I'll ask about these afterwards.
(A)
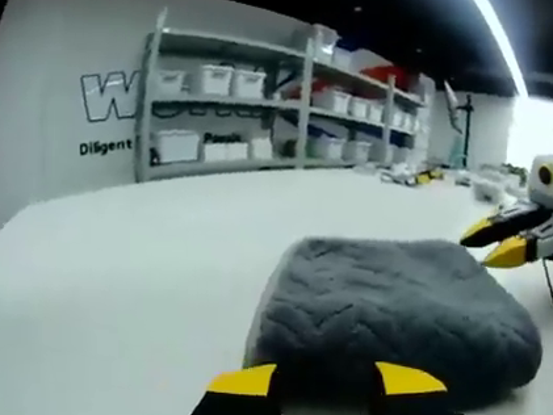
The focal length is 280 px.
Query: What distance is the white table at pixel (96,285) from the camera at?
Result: 0.27 meters
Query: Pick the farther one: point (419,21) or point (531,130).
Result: point (531,130)
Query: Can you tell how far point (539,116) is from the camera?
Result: 3.46 meters
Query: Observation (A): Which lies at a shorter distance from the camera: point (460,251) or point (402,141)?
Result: point (460,251)
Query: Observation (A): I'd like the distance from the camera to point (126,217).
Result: 0.55 meters
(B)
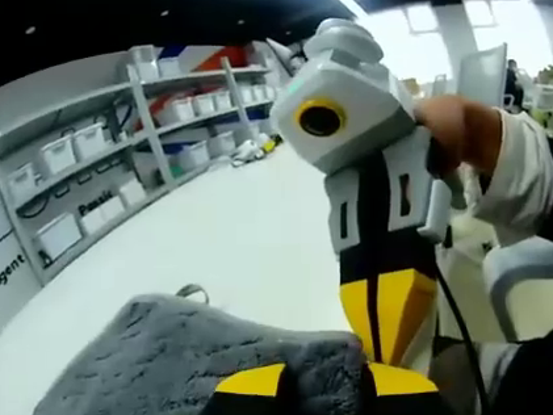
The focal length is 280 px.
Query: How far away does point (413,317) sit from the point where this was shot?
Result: 0.12 meters
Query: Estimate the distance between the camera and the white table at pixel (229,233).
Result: 0.43 meters
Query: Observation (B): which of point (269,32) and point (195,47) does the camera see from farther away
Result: point (269,32)
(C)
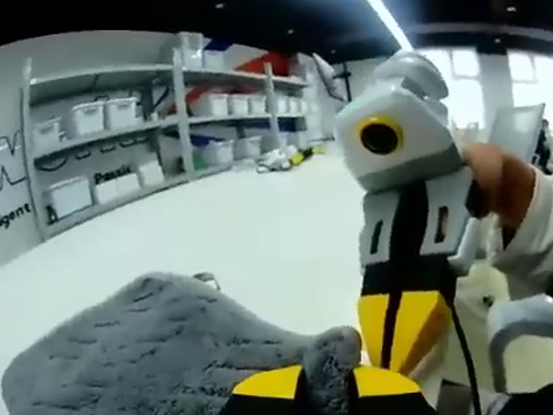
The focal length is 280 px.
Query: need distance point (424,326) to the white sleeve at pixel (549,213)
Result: 0.17 meters
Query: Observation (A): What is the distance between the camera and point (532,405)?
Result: 0.09 meters
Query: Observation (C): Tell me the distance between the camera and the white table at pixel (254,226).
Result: 0.47 meters
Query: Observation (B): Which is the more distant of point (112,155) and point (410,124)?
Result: point (112,155)
